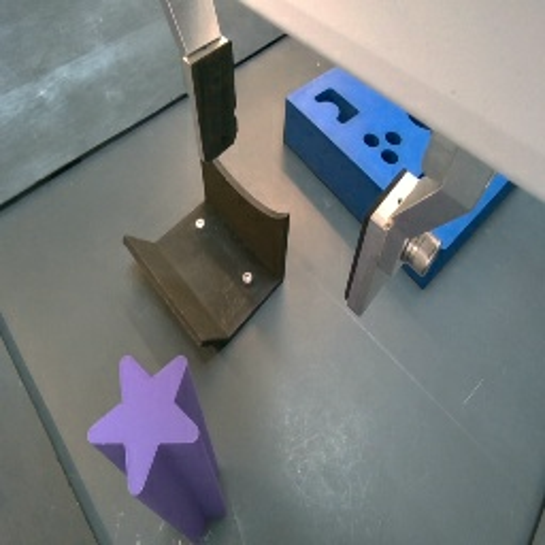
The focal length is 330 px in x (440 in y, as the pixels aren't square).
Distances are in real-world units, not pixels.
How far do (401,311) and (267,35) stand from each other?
1.355 ft

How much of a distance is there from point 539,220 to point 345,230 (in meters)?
0.235

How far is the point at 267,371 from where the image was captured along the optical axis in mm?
298

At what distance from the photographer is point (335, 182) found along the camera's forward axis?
0.390 metres

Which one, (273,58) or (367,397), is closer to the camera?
(367,397)

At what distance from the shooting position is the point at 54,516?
0.734 feet

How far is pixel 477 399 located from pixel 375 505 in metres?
0.121

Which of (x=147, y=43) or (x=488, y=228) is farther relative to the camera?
(x=147, y=43)

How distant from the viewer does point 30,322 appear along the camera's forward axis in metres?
0.313

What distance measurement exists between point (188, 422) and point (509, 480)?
27.2 cm

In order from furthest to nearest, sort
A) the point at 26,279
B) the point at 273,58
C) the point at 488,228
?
1. the point at 273,58
2. the point at 488,228
3. the point at 26,279

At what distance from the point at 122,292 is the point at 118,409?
0.218m

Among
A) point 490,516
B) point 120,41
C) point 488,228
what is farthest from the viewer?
point 120,41

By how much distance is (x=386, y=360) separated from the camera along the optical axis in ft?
1.002

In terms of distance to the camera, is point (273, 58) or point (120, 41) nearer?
point (120, 41)

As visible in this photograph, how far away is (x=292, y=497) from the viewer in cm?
25.3

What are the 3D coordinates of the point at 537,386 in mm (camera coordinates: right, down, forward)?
(245, 77, 297)

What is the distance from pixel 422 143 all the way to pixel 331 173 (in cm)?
10.4

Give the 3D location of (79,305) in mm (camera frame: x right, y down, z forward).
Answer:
(-183, 24, 323)

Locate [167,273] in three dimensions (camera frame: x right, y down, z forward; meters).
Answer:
(-0.095, 0.001, 0.318)

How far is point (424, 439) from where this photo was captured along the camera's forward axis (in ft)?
0.900

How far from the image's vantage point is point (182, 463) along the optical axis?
0.143m

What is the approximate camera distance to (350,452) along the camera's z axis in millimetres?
269
